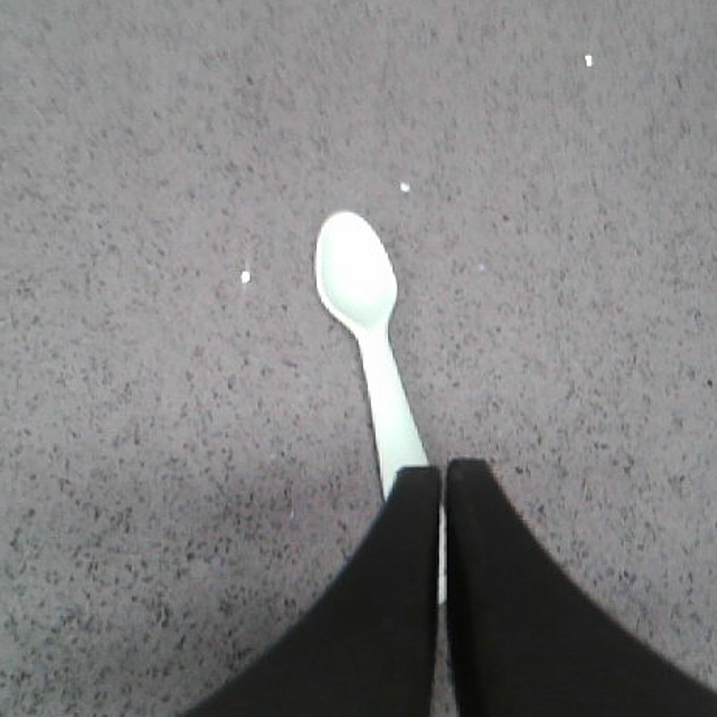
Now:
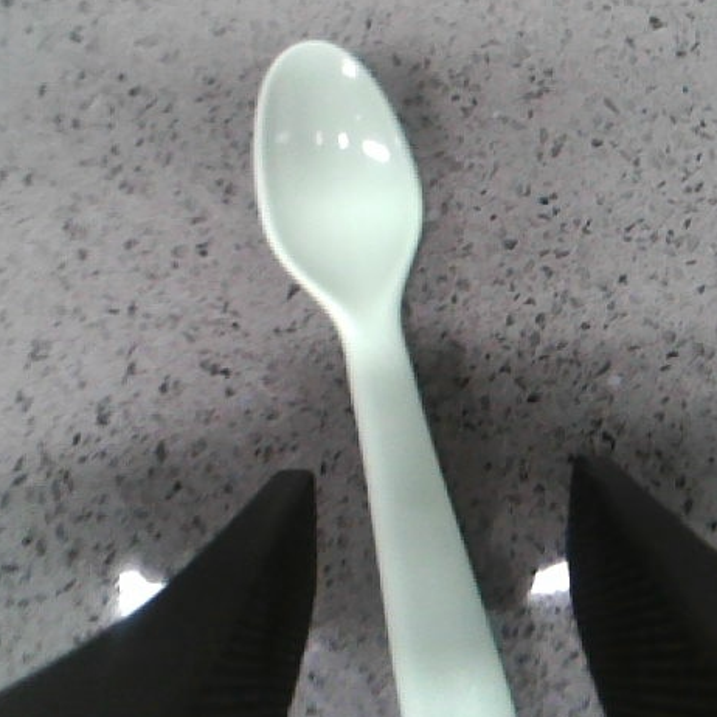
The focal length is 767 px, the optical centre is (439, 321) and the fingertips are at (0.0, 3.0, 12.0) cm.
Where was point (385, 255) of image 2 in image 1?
[379, 306]
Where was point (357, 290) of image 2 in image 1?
[365, 320]
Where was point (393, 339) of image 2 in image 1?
[383, 342]
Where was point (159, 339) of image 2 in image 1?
[261, 348]
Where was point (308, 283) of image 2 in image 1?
[341, 316]
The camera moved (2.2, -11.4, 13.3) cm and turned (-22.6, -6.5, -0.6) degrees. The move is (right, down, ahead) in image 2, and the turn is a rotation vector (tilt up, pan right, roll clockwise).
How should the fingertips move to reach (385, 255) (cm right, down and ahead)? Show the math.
Match in image 1: (379, 306)
Lens distortion: small
With the camera's turn undone = (379, 306) rotated by (22.6, 6.5, 0.6) degrees = (468, -16)
Disparity in y = -16 − 255 = -271 px
Pixels from centre = -16 − 321 = -337 px
Depth = (focal length × move down − pixels from centre × move ahead) ÷ disparity = (767 × (-11.4) − (-337) × 13.3) ÷ (-271) = (-8743.8 − (-4482.1)) ÷ (-271) = -4261.7 ÷ (-271) = 15.7 cm
Right of the camera = (x − centre x) × depth ÷ focal length = (385 − 439) × 15.7 ÷ 767 = -1.1 cm
Down from the camera = (y − centre y) × depth ÷ focal length = (255 − 321) × 15.7 ÷ 767 = -1.4 cm
Offset = (right, down, depth) − fingertips = (-1.1, -1.4, 15.7) − (0.0, 3.0, 12.0) = (-1.1, -4.4, 3.7) cm
Would the fingertips close on that exact spot? no
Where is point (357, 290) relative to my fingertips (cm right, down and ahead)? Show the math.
Match in image 1: (365, 320)
Lens distortion: small
With the camera's turn undone = (365, 320) rotated by (22.6, 6.5, 0.6) degrees = (453, 1)
Disparity in y = 1 − 290 = -289 px
Pixels from centre = 1 − 321 = -320 px
Depth = (focal length × move down − pixels from centre × move ahead) ÷ disparity = (767 × (-11.4) − (-320) × 13.3) ÷ (-289) = (-8743.8 − (-4256)) ÷ (-289) = -4487.8 ÷ (-289) = 15.5 cm
Right of the camera = (x − centre x) × depth ÷ focal length = (357 − 439) × 15.5 ÷ 767 = -1.7 cm
Down from the camera = (y − centre y) × depth ÷ focal length = (290 − 321) × 15.5 ÷ 767 = -0.6 cm
Offset = (right, down, depth) − fingertips = (-1.7, -0.6, 15.5) − (0.0, 3.0, 12.0) = (-1.7, -3.6, 3.5) cm
Would the fingertips close on that exact spot? no
